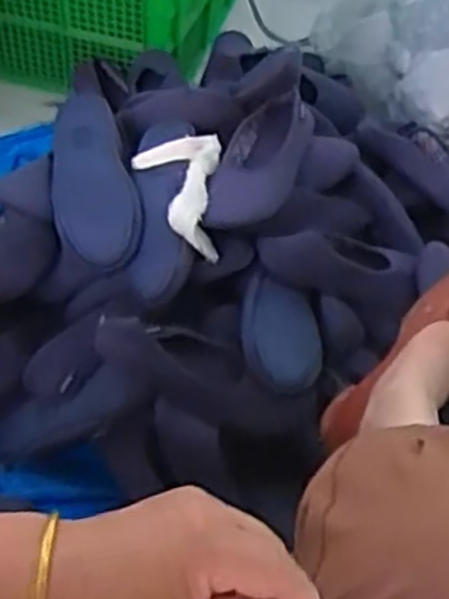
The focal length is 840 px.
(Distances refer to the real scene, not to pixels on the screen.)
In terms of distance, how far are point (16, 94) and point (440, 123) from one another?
0.802 metres

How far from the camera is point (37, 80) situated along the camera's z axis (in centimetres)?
160.8

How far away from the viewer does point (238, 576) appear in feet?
1.310

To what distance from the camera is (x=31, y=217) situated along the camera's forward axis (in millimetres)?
1027

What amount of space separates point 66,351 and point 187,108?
1.145 feet

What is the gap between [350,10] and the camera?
165.1cm

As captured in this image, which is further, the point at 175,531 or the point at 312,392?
the point at 312,392

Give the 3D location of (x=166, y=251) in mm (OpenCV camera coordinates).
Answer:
(-68, -58, 998)

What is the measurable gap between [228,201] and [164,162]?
0.104 meters

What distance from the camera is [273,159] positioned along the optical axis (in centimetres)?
104.6

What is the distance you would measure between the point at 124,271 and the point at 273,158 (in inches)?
9.21

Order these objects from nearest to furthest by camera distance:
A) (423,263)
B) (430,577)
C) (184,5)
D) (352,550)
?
(430,577), (352,550), (423,263), (184,5)

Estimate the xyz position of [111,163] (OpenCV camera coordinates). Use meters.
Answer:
(-0.138, -0.166, 1.018)

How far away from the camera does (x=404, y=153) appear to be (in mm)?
1280

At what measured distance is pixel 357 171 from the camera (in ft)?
3.789

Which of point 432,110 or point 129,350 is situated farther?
point 432,110

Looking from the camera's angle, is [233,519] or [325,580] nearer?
[233,519]

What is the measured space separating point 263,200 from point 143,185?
0.153 meters

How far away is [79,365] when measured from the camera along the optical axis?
3.411 feet

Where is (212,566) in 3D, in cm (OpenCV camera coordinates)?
(-0.6, 11.7, 39.6)

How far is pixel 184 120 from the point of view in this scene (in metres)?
1.090

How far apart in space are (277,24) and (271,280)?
0.985 m

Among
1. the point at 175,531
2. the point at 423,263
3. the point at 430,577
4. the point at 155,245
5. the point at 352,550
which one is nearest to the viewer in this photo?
the point at 175,531
